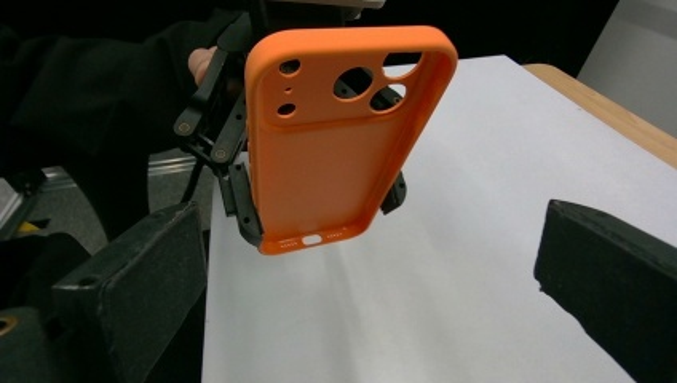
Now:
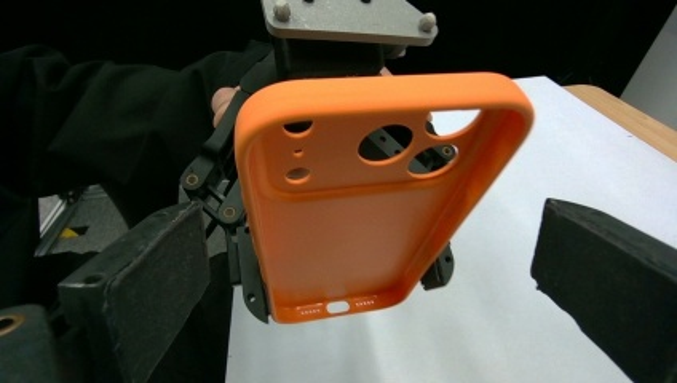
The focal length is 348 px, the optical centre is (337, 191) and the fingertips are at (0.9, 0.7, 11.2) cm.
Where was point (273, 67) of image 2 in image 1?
[249, 28]
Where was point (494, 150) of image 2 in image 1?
[432, 88]
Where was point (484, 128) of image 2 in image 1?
[425, 69]
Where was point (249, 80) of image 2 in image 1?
[226, 40]
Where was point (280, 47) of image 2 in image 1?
[258, 8]
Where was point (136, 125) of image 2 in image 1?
[102, 96]
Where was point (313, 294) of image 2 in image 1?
[292, 228]
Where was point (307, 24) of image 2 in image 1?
out of view
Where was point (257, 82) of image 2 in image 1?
[234, 41]
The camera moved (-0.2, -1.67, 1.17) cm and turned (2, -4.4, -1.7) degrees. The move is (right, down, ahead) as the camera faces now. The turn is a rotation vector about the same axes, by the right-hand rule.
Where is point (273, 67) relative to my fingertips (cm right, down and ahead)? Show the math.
In image 1: (249, 28)
Lens distortion: small
Corrected for the turn = (249, 28) rotated by (-2, 4.4, 1.7) degrees = (283, 43)
Disparity in y = 43 − 67 = -24 px
Pixels from centre = 43 − 191 = -148 px
Depth = (focal length × move down − pixels from centre × move ahead) / disparity = (348 × (-1.67) − (-148) × 1.17) / (-24) = (-581.16 − (-173.16)) / (-24) = -408 / (-24) = 17.0 cm
Right of the camera = (x − centre x) × depth / focal length = (273 − 337) × 17.0 / 348 = -3.1 cm
Down from the camera = (y − centre y) × depth / focal length = (67 − 191) × 17.0 / 348 = -6.1 cm
Offset = (right, down, depth) − fingertips = (-3.1, -6.1, 17.0) − (0.9, 0.7, 11.2) = (-4.0, -6.8, 5.8) cm
Would closing now pinch that exact spot? no
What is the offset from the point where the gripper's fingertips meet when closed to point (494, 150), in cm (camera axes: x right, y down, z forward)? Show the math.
In image 1: (432, 88)
Lens distortion: small
Corrected for the turn = (432, 88) rotated by (-2, 4.4, 1.7) degrees = (463, 102)
Disparity in y = 102 − 150 = -48 px
Pixels from centre = 102 − 191 = -89 px
Depth = (focal length × move down − pixels from centre × move ahead) / disparity = (348 × (-1.67) − (-89) × 1.17) / (-48) = (-581.16 − (-104.13)) / (-48) = -477.03 / (-48) = 9.9 cm
Right of the camera = (x − centre x) × depth / focal length = (494 − 337) × 9.9 / 348 = 4.5 cm
Down from the camera = (y − centre y) × depth / focal length = (150 − 191) × 9.9 / 348 = -1.2 cm
Offset = (right, down, depth) − fingertips = (4.5, -1.2, 9.9) − (0.9, 0.7, 11.2) = (3.6, -1.9, -1.3) cm
Would closing now pinch that exact spot? no
